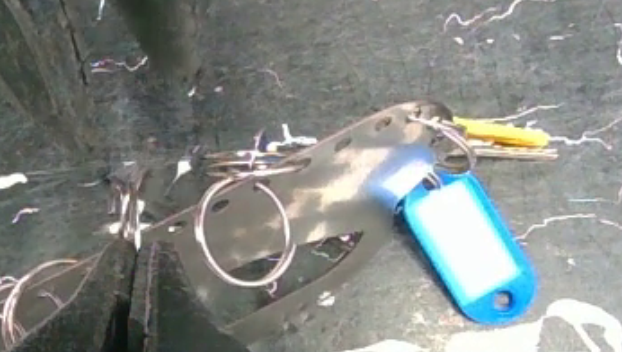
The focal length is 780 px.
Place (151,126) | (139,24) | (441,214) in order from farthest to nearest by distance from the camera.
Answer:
(151,126)
(441,214)
(139,24)

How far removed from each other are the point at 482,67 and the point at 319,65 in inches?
1.95

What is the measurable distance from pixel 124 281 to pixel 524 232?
14.9 cm

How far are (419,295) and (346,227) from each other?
0.03m

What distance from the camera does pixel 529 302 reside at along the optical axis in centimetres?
22.9

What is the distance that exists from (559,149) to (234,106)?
9.7 centimetres

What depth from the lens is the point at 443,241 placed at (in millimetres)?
222

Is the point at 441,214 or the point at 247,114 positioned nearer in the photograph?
the point at 441,214

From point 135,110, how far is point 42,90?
12.2 centimetres

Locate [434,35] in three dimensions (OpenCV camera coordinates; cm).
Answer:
(3.7, -4.4, 25.3)

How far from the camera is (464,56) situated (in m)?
0.25

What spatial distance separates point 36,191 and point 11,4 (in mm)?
143

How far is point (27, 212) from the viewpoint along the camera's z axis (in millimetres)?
241

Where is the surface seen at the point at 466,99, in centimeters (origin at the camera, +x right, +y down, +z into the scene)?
(4.6, -2.3, 24.7)

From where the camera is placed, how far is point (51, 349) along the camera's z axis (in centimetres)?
8.7

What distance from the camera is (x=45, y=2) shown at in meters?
0.11

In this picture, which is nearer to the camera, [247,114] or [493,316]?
[493,316]

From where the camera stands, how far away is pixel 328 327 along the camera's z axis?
0.23 m

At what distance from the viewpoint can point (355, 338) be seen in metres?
0.23

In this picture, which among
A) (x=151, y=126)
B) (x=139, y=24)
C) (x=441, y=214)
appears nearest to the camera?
(x=139, y=24)

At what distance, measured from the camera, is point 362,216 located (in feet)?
0.76

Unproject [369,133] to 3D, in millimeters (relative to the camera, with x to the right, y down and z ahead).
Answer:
(16, -12, 230)
